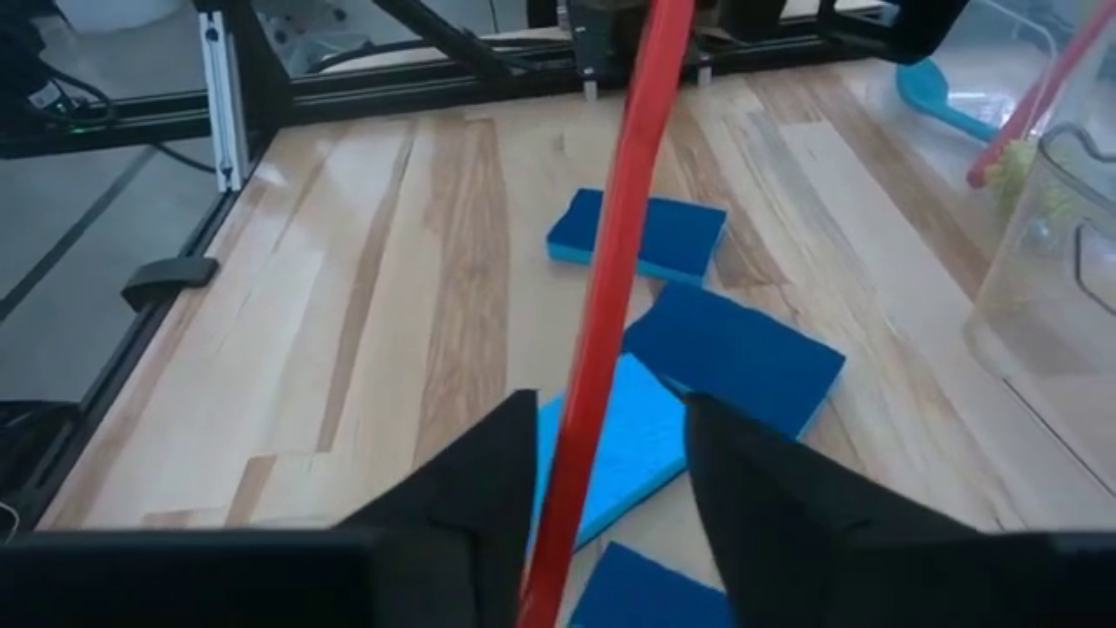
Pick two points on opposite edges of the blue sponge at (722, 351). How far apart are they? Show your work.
Physical span ≈ 10.5 cm
Edges: (641, 317), (824, 395)
Span in the image = √((824 − 641)² + (395 − 317)²) = 199 px
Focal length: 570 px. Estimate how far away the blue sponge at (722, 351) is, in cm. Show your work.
Depth = focal length × physical span / span in the image = 570 × 10.5 / 199 = 30.1 cm
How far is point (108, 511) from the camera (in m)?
0.280
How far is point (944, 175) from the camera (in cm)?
42.0
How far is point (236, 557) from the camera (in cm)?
3.5
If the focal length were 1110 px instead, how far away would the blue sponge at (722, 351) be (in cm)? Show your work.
Depth = focal length × physical span / span in the image = 1110 × 10.5 / 199 = 58.6 cm
